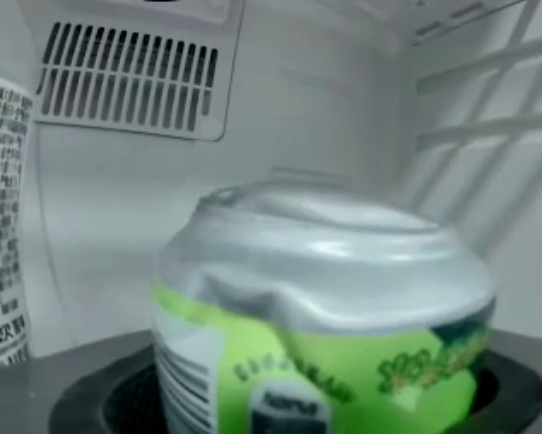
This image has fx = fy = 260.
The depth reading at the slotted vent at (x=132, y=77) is 4.1 in.
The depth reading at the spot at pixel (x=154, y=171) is 4.6 in.
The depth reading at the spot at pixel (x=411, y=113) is 5.9 in.
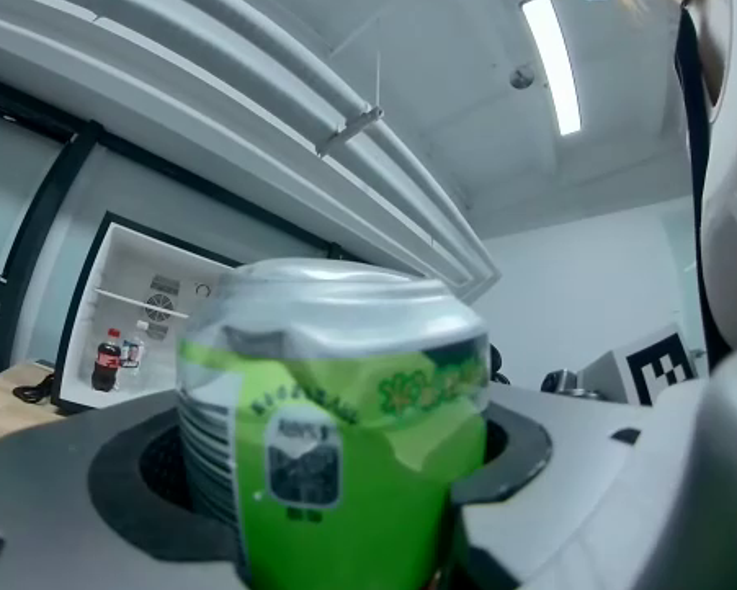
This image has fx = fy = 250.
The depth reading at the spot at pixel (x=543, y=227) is 100.2 in.
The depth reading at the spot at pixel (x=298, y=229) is 62.2 in.
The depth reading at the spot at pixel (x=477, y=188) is 121.3 in.
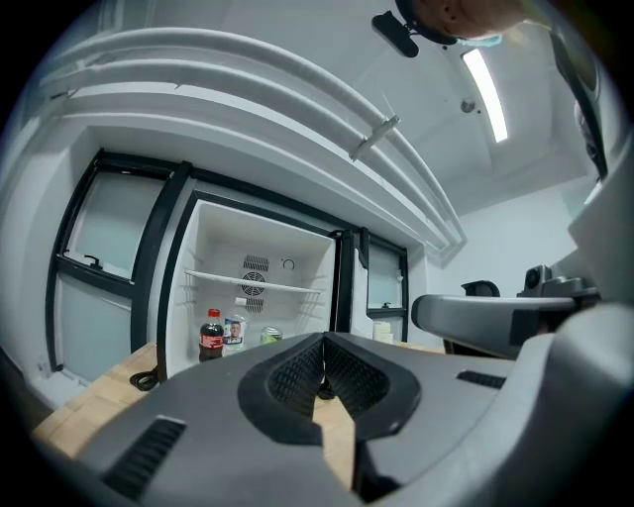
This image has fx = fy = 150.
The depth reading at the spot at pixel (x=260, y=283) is 13.6 in.
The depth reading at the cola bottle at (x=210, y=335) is 11.3 in.
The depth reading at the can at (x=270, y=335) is 14.8 in.
